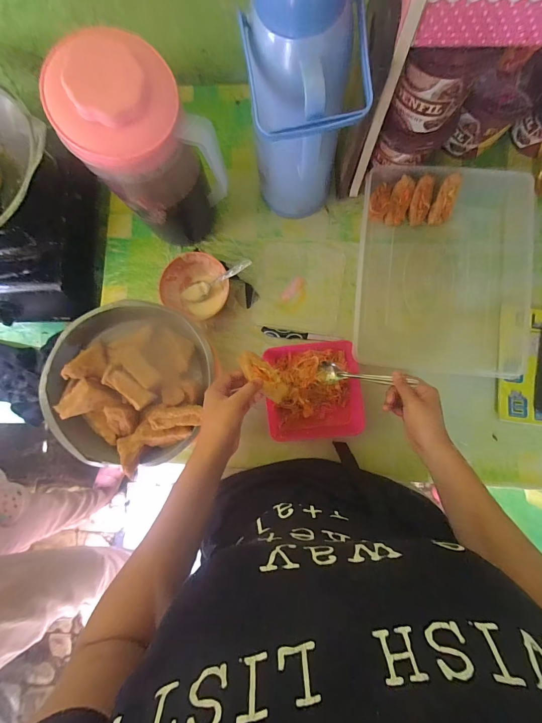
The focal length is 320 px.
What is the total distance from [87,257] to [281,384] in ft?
1.871

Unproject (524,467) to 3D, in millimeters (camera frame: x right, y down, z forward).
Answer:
(446, 187, 564)

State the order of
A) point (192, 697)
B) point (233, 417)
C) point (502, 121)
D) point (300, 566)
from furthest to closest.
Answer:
1. point (502, 121)
2. point (233, 417)
3. point (300, 566)
4. point (192, 697)

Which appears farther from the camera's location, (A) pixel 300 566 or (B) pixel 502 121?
(B) pixel 502 121

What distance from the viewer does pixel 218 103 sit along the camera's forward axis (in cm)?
65.6

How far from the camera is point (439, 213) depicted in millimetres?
601

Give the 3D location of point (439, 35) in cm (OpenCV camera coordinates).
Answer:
(18.0, -34.7, 34.2)

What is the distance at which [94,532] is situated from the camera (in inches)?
53.95

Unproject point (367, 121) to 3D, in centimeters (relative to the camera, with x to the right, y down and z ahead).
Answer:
(13.7, -34.1, 45.6)

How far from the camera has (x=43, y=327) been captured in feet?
2.420

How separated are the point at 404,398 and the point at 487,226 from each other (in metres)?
0.412

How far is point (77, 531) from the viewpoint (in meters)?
1.358

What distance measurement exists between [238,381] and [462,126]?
0.591 m

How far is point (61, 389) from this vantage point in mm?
469

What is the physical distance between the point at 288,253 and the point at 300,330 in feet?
0.510

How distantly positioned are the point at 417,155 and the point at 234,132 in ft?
1.191

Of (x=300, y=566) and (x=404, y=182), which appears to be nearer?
(x=300, y=566)

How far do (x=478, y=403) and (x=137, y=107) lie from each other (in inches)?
27.12

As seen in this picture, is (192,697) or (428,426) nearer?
(192,697)

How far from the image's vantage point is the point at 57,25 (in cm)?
59.0

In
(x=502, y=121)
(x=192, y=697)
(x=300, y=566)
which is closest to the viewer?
(x=192, y=697)

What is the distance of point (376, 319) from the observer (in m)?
0.615

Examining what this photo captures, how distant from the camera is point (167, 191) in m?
0.478
